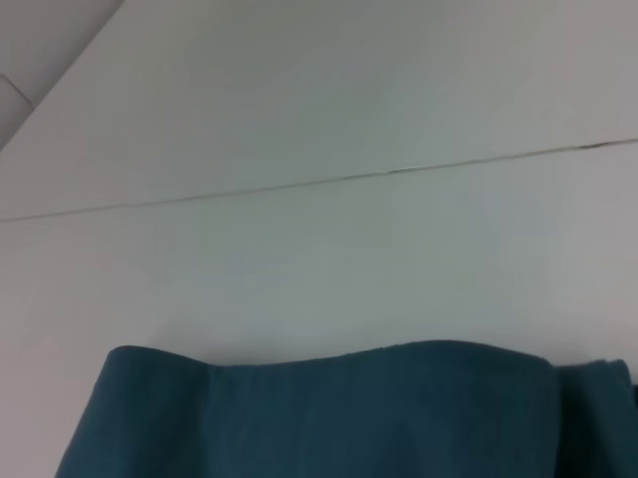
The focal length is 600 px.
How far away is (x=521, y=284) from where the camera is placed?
0.897 feet

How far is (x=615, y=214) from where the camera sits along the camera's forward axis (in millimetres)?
274

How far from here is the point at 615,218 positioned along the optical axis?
27.3 centimetres

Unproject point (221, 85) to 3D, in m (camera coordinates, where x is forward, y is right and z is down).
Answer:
(0.574, -0.097, -0.149)

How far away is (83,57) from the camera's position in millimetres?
868

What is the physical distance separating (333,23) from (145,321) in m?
0.32

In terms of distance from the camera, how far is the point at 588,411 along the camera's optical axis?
0.21 m

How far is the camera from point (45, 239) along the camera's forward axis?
1.772 ft

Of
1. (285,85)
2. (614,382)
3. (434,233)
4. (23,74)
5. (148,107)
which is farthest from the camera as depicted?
(23,74)

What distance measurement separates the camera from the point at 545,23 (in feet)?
1.29

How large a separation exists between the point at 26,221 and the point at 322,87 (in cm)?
32.0

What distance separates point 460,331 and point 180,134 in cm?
36.0

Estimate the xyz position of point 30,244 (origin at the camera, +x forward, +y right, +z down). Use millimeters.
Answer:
(547, -264, 2)

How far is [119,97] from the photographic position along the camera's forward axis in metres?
0.69

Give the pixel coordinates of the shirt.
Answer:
(349, 408)

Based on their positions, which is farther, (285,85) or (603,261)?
(285,85)

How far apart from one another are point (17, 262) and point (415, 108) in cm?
37.3

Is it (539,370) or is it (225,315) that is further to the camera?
(225,315)
